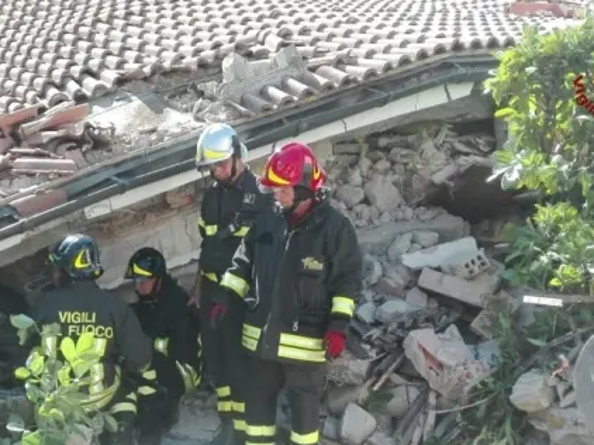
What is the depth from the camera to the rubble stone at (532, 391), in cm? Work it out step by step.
Edge pixels: (509, 396), (554, 395)
Physical size across the view ~ 30.6 cm
Size in the image = sqrt((554 - 509)**2 + (396 - 395)**2) = 45 px
Focal length ~ 1010 px
Distance = focal length * physical size / size in the image = 1010 * 30.6 / 45 = 686.8 cm
